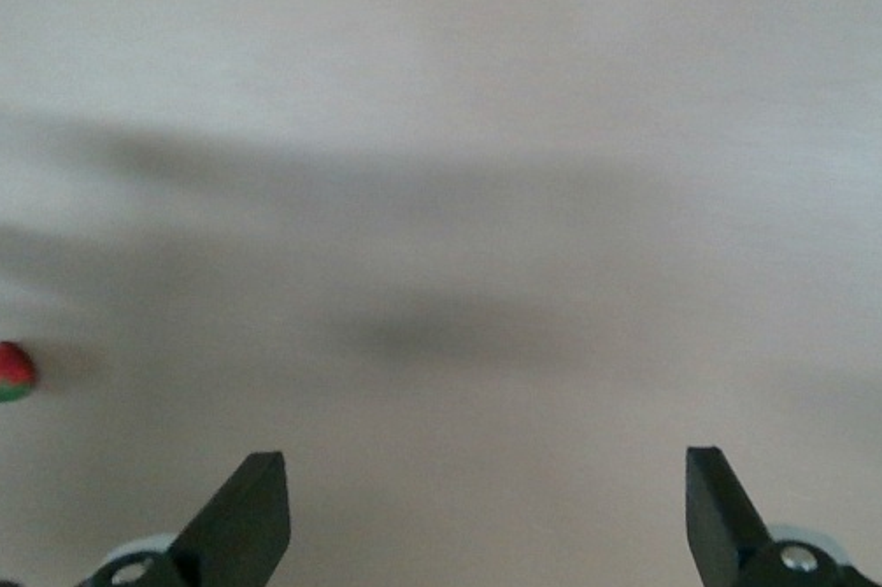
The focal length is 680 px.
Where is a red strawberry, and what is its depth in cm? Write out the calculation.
Location: (4, 375)
Edge pixels: (1, 342), (1, 402)
Size in the image = 402 − 342 = 60 px
Real size ≈ 3.5 cm
Depth = focal length × real size / size in the image = 680 × 3.5 / 60 = 39.7 cm
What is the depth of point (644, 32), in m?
0.332
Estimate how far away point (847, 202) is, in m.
0.318
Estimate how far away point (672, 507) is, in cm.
34.0
